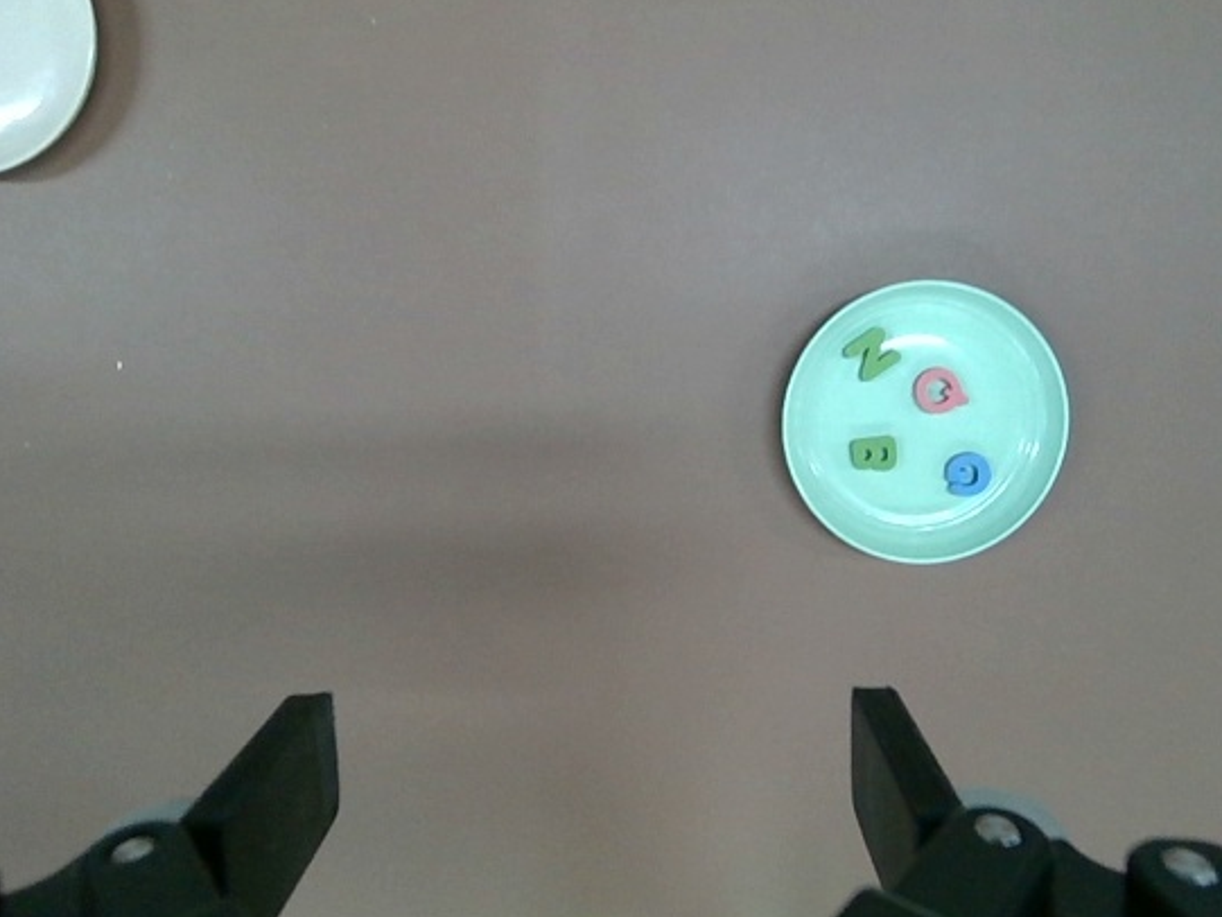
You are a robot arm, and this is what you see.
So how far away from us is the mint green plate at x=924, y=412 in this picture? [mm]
623 mm
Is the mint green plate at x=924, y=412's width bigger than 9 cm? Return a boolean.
true
